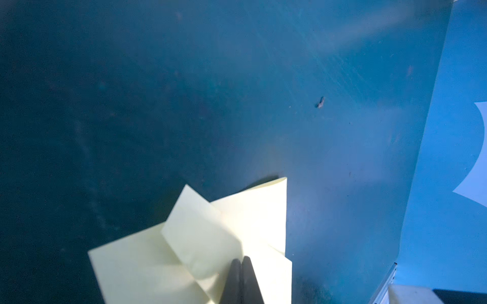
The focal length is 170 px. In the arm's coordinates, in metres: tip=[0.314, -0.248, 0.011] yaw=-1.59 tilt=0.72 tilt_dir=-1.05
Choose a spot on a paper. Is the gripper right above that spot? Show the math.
Paper: at (141, 271)
Where the gripper would land: (240, 258)
Error right in the picture ≈ -0.046 m
Error up in the picture ≈ 0.013 m, after correcting for the viewing angle (in raw pixels, the point is below the landing spot)
Picture right, in the arm's axes = (cos(yaw), sin(yaw)) = (cos(-1.59), sin(-1.59)) = (-0.019, -1.000)
Picture up, in the arm's axes = (-sin(yaw), cos(yaw)) = (1.000, -0.019)
Move = error right · picture right + error up · picture up = -0.046 · (-0.019, -1.000) + 0.013 · (1.000, -0.019) = (0.014, 0.046) m
Target = tip + move = (0.314, -0.248) + (0.014, 0.046) = (0.328, -0.202) m
Length of the move = √(0.014² + 0.046²) = 0.048 m
Lined up (within 0.02 m)? 0.048 ≥ 0.02, so no
